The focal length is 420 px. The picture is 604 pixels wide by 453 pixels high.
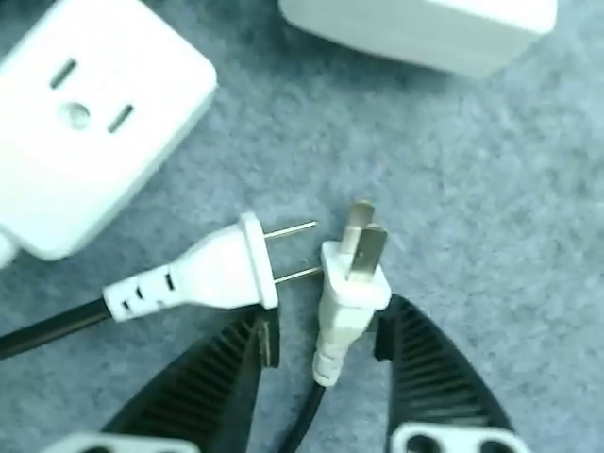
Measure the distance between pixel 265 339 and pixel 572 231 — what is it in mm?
93

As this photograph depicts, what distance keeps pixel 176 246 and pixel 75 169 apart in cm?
4.1

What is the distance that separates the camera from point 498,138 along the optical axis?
0.366 ft

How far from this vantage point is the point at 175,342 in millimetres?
119

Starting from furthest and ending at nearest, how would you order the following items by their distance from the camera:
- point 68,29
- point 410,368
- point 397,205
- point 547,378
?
point 547,378 → point 397,205 → point 410,368 → point 68,29

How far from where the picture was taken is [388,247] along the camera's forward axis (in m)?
0.118

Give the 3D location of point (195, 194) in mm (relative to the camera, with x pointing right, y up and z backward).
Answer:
(-29, 8, -106)

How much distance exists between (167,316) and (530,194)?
4.15 inches

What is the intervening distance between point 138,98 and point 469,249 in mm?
93

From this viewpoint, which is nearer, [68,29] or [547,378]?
[68,29]

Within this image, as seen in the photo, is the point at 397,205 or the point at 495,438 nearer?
the point at 495,438

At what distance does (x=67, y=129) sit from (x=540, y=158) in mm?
111

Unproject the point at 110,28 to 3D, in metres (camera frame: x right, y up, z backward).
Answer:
(-0.031, 0.031, -0.066)

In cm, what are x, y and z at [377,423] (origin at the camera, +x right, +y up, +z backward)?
(2.1, -6.4, -13.8)

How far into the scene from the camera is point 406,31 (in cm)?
8.1

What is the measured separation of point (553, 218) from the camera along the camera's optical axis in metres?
0.122

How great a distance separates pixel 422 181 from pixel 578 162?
45mm

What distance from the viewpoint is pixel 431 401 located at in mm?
84

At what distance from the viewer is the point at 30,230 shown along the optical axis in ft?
0.235

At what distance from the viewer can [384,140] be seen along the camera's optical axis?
10.7 cm

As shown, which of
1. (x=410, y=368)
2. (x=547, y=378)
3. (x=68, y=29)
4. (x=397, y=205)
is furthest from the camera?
(x=547, y=378)

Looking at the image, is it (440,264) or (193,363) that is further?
(440,264)

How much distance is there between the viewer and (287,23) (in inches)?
3.76
